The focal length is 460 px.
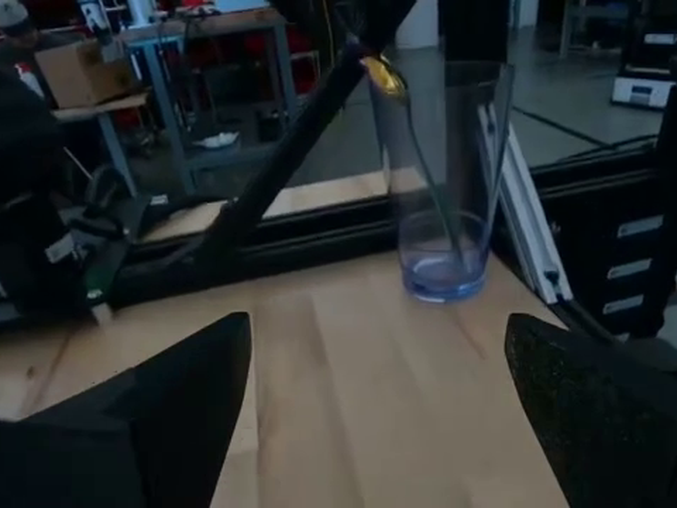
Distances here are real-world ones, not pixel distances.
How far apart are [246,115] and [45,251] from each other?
250.3 centimetres

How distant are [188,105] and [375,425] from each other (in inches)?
109.60

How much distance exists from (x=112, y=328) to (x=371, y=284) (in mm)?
201

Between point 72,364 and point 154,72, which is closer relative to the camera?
point 72,364

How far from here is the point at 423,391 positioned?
0.834 ft

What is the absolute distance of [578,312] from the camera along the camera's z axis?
295 millimetres

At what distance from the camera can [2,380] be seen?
1.015ft

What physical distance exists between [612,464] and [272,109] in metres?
2.813

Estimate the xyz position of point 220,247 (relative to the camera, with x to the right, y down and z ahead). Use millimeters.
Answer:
(-94, -5, 366)

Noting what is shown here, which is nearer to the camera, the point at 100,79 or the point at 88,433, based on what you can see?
the point at 88,433

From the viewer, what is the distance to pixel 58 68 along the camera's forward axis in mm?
2028

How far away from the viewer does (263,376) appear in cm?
28.2

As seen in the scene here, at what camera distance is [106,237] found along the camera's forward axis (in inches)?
16.30

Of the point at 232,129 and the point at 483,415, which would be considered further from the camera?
the point at 232,129

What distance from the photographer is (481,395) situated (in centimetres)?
24.6

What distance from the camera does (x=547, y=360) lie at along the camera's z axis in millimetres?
88

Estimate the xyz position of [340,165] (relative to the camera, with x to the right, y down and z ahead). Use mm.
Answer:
(14, -544, 2827)
